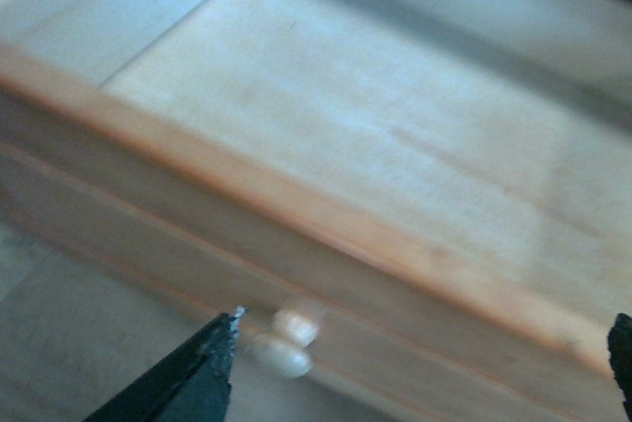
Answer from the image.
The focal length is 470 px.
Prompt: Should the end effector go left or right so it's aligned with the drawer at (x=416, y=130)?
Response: Right

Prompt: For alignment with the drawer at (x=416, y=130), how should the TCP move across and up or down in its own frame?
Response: Right 0.02 m, down 0.03 m

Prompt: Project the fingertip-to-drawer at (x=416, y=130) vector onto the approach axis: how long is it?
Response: About 0.22 m

